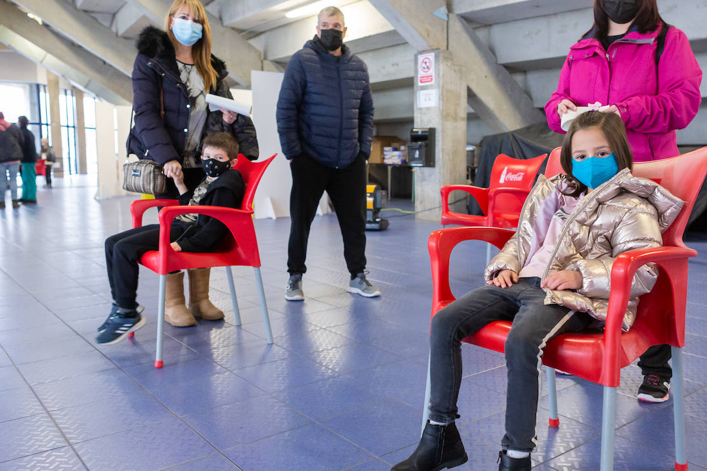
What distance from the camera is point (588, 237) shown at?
4.89ft

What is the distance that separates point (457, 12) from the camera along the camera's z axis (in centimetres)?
727

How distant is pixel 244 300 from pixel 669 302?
240 cm

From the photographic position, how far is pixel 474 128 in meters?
10.8

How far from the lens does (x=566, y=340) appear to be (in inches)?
51.0

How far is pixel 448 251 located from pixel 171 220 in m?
1.23

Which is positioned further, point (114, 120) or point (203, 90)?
point (114, 120)

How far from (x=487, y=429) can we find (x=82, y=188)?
14.5 metres

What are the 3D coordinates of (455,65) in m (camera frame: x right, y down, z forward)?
(1.22, -2.04, 7.37)

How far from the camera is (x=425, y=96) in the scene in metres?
7.47

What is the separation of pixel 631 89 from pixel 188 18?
1.81 metres

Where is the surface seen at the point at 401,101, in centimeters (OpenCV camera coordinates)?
(84, -233, 1075)

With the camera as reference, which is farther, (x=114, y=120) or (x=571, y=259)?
(x=114, y=120)

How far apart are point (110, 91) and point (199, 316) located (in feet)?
43.7

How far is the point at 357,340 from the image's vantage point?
2.65 metres

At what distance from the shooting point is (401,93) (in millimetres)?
10731

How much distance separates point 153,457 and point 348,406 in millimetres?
600

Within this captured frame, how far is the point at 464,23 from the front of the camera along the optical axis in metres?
7.44

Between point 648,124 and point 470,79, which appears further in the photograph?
point 470,79

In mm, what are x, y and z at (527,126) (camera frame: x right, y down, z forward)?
(2205, -1378, 7732)

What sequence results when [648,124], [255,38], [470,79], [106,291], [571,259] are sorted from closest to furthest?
[571,259]
[648,124]
[106,291]
[470,79]
[255,38]

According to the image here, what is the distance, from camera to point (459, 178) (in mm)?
7672

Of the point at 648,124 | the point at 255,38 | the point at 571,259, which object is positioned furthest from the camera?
the point at 255,38
